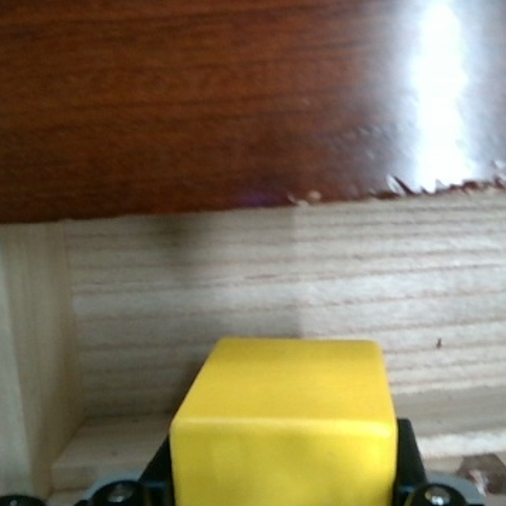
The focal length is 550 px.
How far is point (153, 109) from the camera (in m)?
0.133
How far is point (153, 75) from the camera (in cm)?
13.2
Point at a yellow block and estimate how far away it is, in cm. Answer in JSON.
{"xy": [284, 427], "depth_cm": 12.1}
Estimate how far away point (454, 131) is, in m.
0.140
